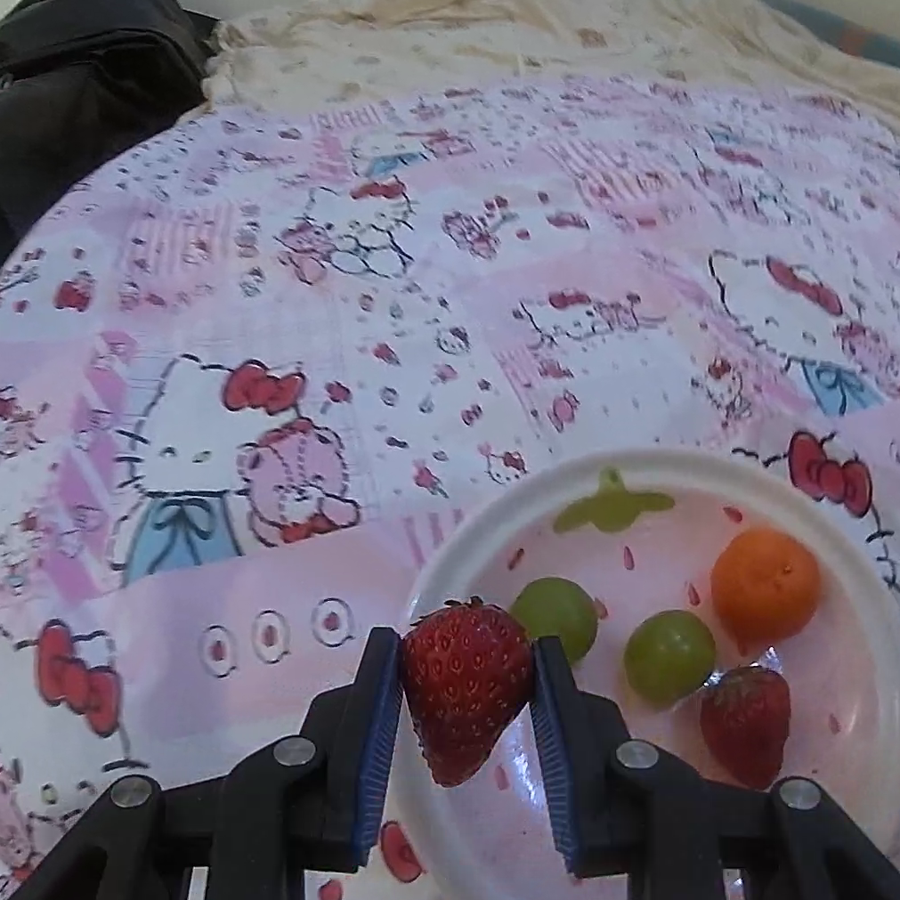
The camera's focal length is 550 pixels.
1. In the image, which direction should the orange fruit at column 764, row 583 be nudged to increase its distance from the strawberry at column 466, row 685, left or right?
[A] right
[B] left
[A]
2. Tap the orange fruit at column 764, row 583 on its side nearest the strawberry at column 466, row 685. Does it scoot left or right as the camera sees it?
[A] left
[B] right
[B]
